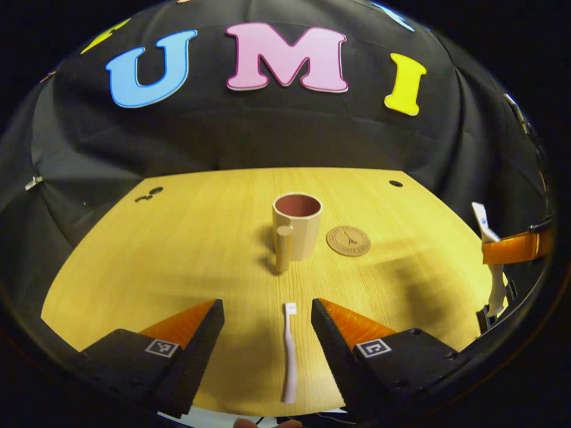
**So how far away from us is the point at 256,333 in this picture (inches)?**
I'd estimate 7.8 in.

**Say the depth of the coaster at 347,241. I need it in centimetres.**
Close to 35.4 cm.

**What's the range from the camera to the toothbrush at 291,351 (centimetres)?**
The camera is 17.5 cm from the toothbrush at 291,351.

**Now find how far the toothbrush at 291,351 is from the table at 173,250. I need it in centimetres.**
Estimated: 28.8 cm.

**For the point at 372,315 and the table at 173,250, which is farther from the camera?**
The table at 173,250, I'd say.

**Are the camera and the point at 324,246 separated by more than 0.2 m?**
yep

